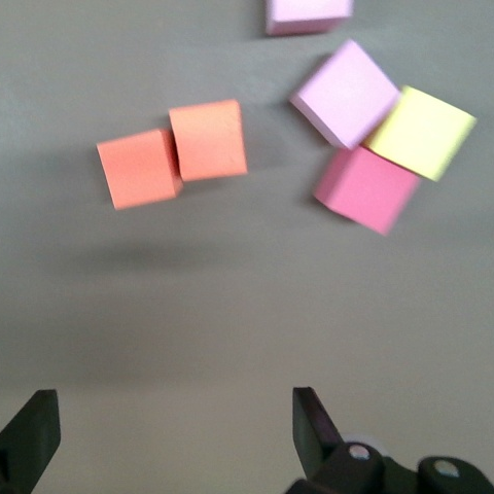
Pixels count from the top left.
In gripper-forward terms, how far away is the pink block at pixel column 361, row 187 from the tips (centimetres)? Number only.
19.9
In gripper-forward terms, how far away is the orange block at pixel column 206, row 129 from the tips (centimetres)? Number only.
20.0
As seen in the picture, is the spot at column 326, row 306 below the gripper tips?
no
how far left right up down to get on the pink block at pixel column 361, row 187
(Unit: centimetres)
15.4 right, 9.1 up
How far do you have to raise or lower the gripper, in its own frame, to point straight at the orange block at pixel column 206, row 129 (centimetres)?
14.1 up
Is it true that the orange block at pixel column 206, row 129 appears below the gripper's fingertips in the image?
no
